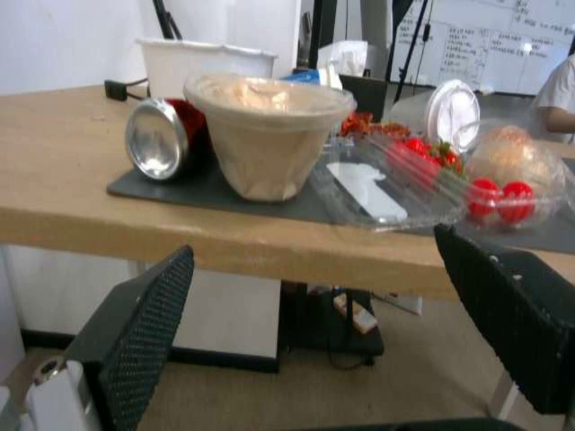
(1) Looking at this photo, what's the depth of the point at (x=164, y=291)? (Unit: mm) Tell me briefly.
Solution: The distance between the lens and the point at (x=164, y=291) is 91 mm.
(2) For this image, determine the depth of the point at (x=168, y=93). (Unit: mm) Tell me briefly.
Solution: The point at (x=168, y=93) sits 415 mm from the camera.
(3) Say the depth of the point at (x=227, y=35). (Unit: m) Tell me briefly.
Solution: The point at (x=227, y=35) is at a depth of 0.750 m.
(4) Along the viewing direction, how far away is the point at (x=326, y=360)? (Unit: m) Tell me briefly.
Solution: In camera coordinates, the point at (x=326, y=360) has a depth of 1.138 m.
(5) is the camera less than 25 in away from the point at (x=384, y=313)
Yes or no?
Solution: No
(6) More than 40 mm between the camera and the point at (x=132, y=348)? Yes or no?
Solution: Yes
